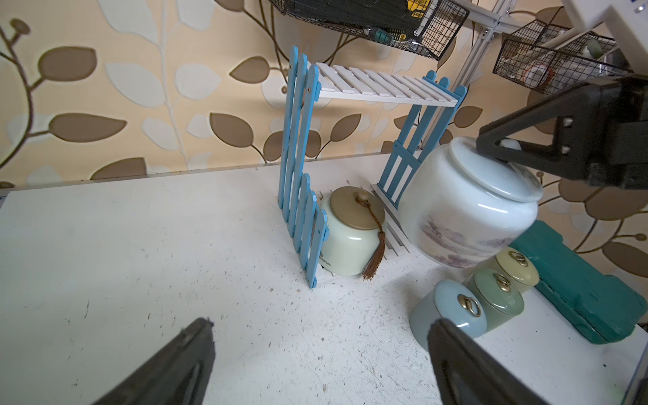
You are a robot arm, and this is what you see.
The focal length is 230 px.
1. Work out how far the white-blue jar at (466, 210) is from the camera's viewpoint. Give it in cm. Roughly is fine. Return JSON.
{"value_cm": 23}
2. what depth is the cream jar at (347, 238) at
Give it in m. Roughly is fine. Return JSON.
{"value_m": 0.35}
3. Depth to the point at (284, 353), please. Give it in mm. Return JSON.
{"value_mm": 316}
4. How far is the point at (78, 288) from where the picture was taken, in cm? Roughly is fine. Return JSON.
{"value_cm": 32}
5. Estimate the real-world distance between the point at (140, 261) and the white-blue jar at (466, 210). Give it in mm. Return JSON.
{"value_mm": 464}
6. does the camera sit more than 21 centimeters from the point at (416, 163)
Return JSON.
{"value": true}
